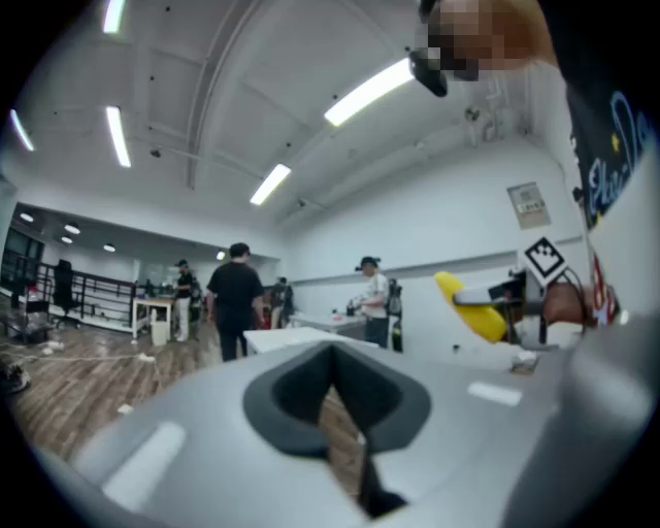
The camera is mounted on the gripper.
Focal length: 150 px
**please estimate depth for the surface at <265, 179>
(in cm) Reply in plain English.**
Relative to the camera, the surface at <265, 179> sits at a depth of 225.0 centimetres.

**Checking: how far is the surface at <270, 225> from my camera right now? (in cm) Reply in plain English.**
Looking through the camera, the surface at <270, 225> is about 440.2 centimetres away.

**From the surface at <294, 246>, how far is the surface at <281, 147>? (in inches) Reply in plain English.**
The surface at <294, 246> and the surface at <281, 147> are 102.4 inches apart.

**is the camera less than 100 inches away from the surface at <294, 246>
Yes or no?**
no

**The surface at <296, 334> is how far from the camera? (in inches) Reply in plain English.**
The depth of the surface at <296, 334> is 49.0 inches.

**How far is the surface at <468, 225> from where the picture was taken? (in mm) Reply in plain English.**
The camera sees the surface at <468, 225> at a depth of 1610 millimetres.

